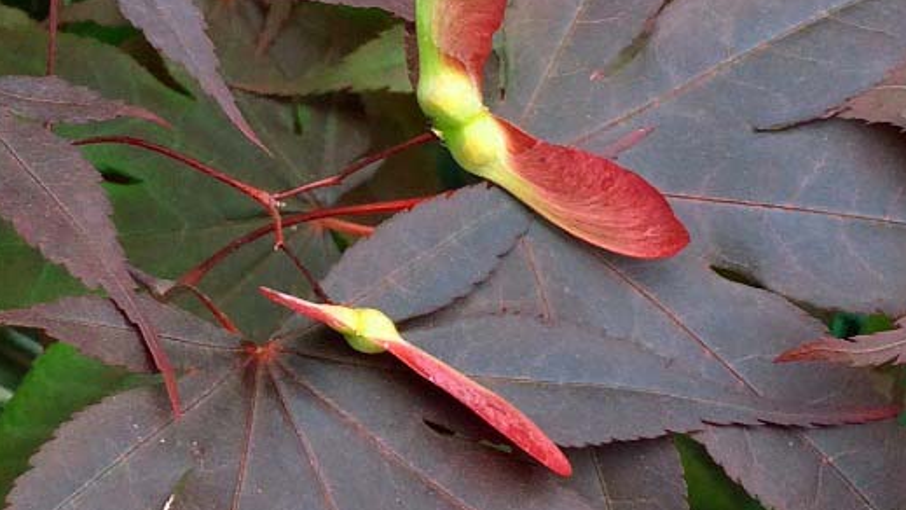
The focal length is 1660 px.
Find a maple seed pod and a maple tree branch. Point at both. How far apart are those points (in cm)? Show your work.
Maple seed pod: pixel (494, 140), depth ≈ 12.6 cm
Maple tree branch: pixel (292, 222), depth ≈ 13.6 cm
Offset in the image plane ≈ 1.8 cm
Depth offset = 13.6 − 12.6 = 1.0 cm
Straight-line distance = √(offset in the image plane² + depth offset²) = √(1.8² + 1.0²) = 2.1 cm
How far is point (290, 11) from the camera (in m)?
0.169
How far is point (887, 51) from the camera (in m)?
0.128
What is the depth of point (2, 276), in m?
0.148
